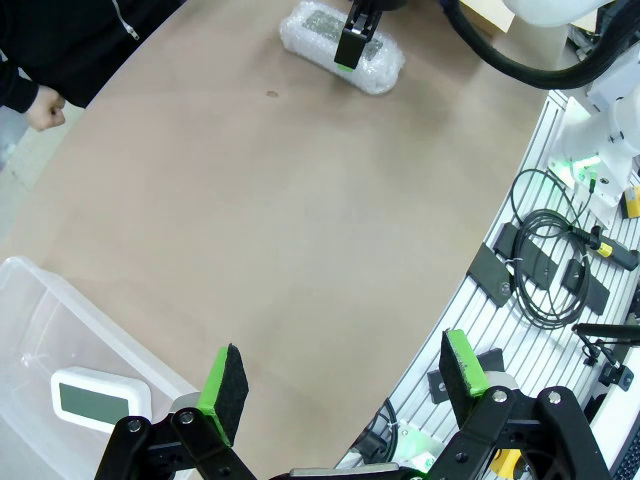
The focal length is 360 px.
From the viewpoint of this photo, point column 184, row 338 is 0.428 meters away.
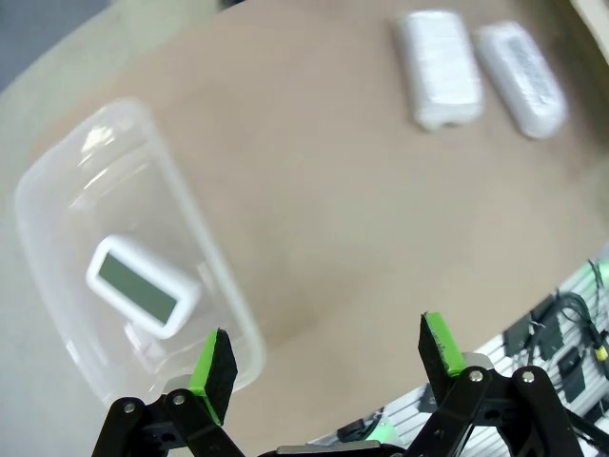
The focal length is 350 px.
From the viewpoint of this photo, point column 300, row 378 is 0.427 meters away.
